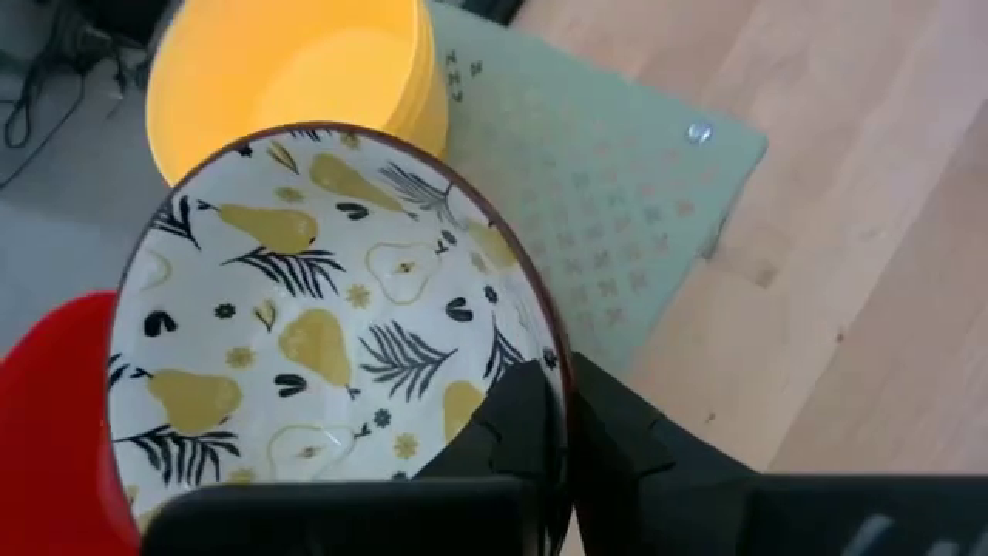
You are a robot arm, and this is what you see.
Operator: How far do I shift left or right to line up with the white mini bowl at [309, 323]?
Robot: Probably 6.7cm left.
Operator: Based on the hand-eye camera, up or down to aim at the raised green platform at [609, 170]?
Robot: Shift up.
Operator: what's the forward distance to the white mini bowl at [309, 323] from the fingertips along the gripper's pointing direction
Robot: Roughly 4.0cm ahead of the tips.
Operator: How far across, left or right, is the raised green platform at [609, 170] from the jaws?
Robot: 3.3cm right to line up with the raised green platform at [609, 170].
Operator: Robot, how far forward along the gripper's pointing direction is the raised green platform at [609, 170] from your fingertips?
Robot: Around 10.2cm forward.
